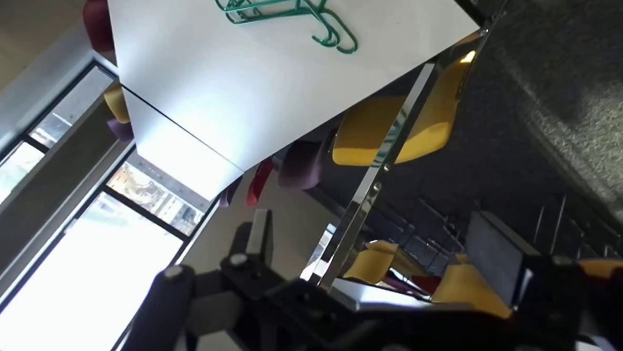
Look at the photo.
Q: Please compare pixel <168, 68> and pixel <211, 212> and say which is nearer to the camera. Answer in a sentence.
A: Looking at pixel <168, 68> and pixel <211, 212>, the camera sits closer to pixel <168, 68>.
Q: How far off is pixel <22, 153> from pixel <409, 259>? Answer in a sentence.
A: The segment joining pixel <409, 259> and pixel <22, 153> has a length of 354 centimetres.
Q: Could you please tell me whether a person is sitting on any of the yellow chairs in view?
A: No, nobody can be seen sitting on the yellow chairs.
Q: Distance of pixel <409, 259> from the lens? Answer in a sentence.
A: The range from the camera to pixel <409, 259> is 277 centimetres.
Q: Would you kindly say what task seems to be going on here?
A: The gripper seems to be getting ready to handle the green hooked items on the table.
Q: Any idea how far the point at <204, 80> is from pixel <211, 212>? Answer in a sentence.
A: The straight-line distance between the point at <204, 80> and pixel <211, 212> is 254 centimetres.
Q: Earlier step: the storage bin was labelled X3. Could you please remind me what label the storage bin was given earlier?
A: It was labelled X3.
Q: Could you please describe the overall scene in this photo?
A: The view is tilted and shows an indoor room with white-topped tables, colourful chairs and a dark floor. Green plastic items with hooks lie on the nearest table, and bright windows are on the left. Dark gripper parts are visible along the bottom edge.
